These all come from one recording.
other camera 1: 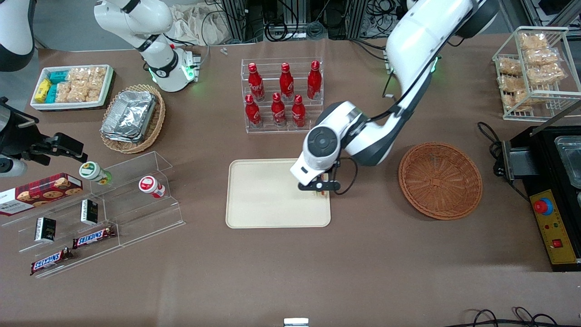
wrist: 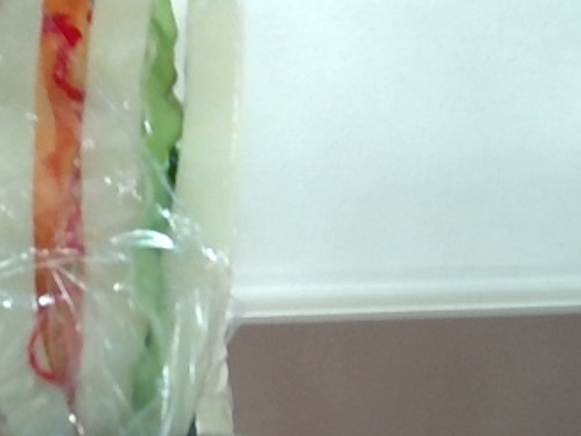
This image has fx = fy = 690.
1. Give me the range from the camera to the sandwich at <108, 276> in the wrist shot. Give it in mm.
114mm
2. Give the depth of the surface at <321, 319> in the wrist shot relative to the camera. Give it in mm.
368mm
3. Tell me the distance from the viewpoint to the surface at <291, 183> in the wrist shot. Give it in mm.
333mm
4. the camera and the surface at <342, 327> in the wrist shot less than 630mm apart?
Yes
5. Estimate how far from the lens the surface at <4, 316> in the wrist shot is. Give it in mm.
111mm
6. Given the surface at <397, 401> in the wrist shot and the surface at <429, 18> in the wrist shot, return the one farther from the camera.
The surface at <397, 401> in the wrist shot
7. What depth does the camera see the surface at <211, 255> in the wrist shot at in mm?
121mm
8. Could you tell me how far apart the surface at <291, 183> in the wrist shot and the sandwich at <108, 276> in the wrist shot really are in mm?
222mm
